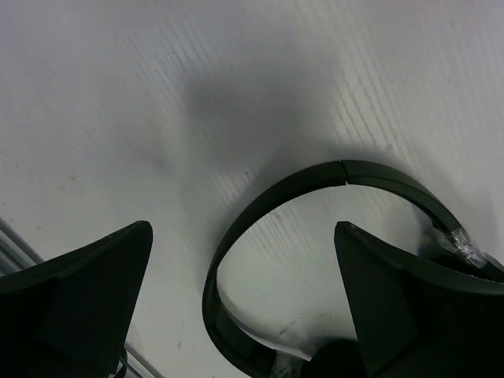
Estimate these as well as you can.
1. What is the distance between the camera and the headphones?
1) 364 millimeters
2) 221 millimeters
2) 221 millimeters
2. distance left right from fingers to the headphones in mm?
6 millimeters right.
